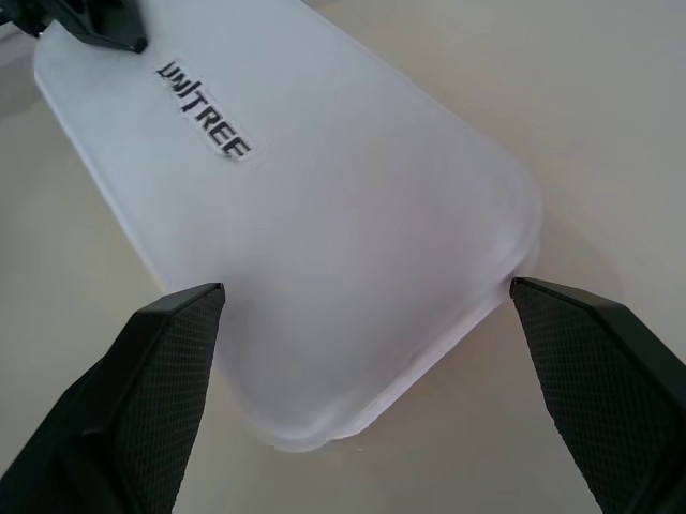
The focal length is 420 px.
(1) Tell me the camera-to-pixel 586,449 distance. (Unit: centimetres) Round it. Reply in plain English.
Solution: 7cm from the camera.
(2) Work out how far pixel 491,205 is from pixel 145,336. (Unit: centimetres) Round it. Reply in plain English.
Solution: Around 8cm.
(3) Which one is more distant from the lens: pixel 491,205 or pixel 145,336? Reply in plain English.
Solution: Looks like pixel 491,205.
